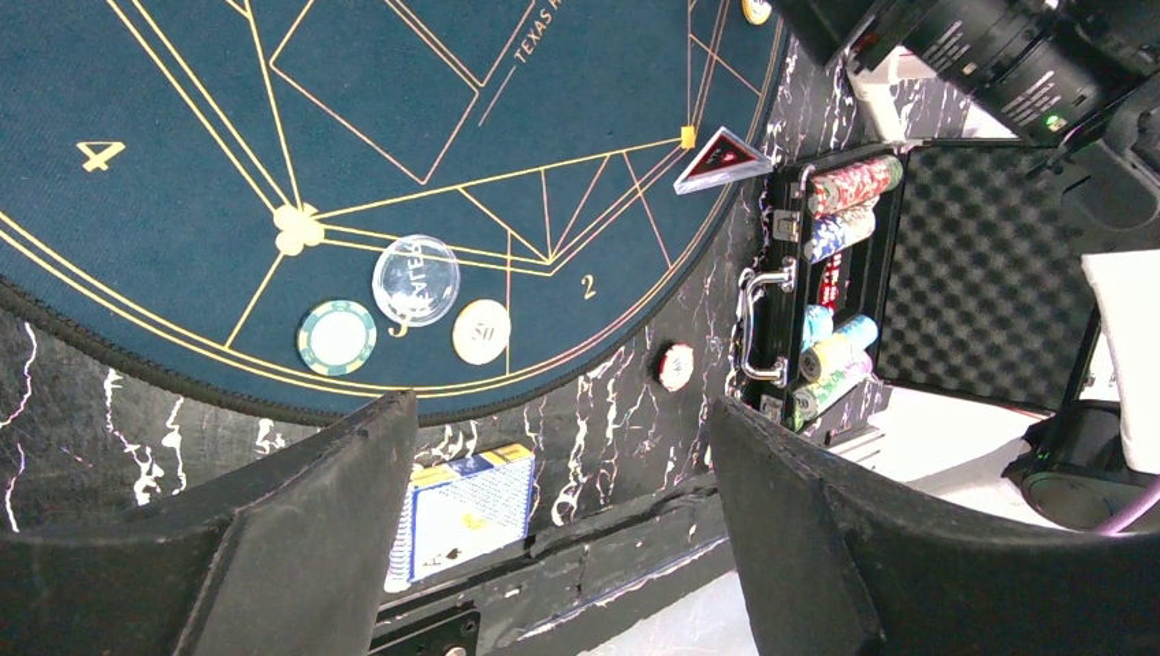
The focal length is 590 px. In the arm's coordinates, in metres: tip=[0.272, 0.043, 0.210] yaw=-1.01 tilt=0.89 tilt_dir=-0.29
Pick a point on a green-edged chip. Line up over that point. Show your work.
Green-edged chip: pixel (335, 331)
Going straight down, the gripper lands at: (291, 274)
Offset right in the image ≈ 0.017 m
Offset up in the image ≈ -0.032 m
Image right, in the arm's axes = (cos(yaw), sin(yaw)) = (cos(-1.01), sin(-1.01)) = (0.532, -0.847)
Image up, in the arm's axes = (-sin(yaw), cos(yaw)) = (0.847, 0.532)
Move = offset right × image right + offset up × image up = 0.017 × (0.532, -0.847) + (-0.032) × (0.847, 0.532) = (-0.018, -0.031) m
New position = tip + move = (0.272, 0.043) + (-0.018, -0.031) = (0.254, 0.012) m
Distance to move = √((-0.018)² + (-0.031)²) = 0.036 m
Lined up before moving (within 0.02 m)? 0.036 ≥ 0.02, so no
